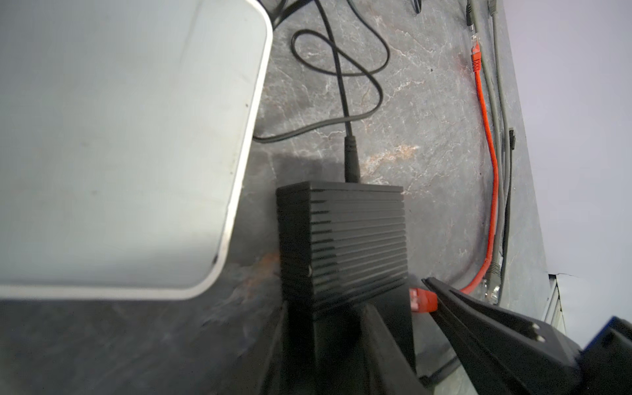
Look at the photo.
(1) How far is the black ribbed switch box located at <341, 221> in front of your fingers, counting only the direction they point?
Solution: Looks like 0.018 meters.
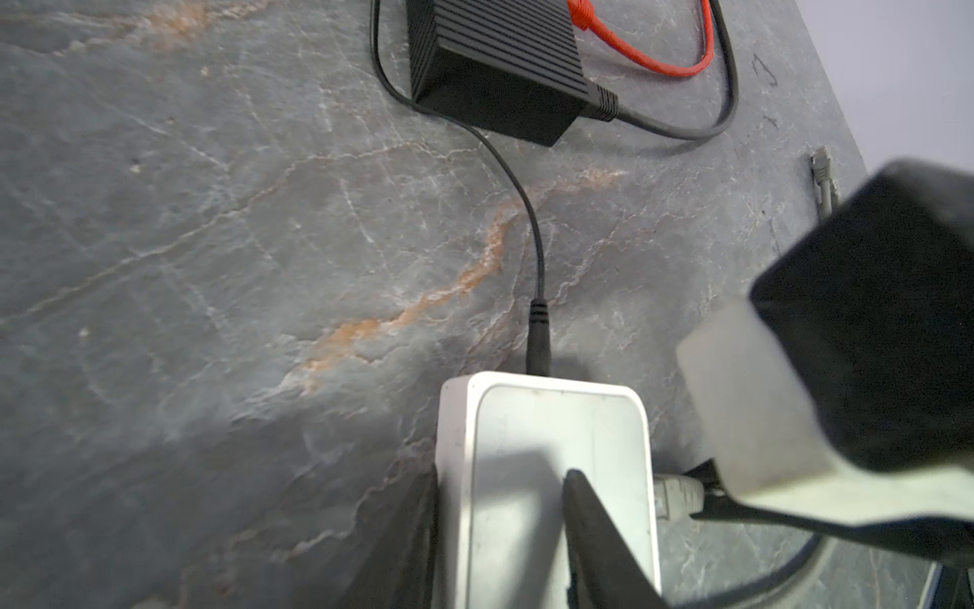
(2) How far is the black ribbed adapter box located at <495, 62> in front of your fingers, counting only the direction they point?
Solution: Looks like 0.080 meters.
